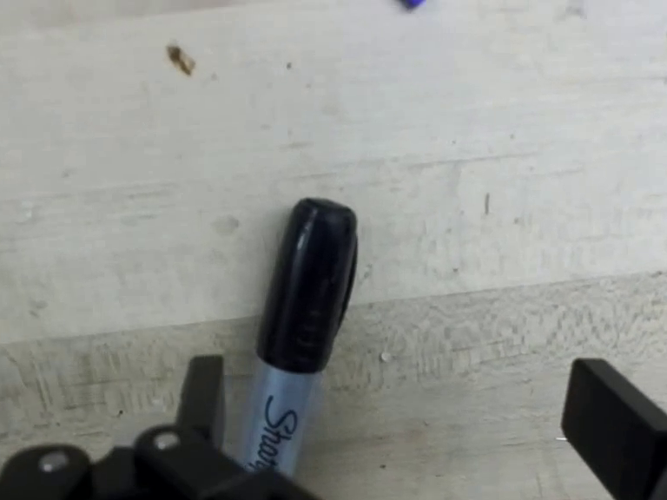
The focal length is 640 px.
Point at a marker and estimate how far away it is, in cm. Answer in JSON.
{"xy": [313, 270], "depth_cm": 18.2}
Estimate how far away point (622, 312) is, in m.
0.213
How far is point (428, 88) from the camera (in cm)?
18.4
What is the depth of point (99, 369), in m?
0.212
